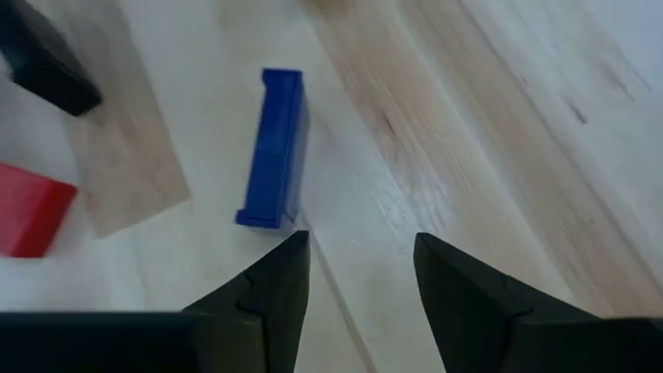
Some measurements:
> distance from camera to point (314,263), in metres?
0.146 meters
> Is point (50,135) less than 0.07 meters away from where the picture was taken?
Nope
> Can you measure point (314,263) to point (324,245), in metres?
0.009 meters
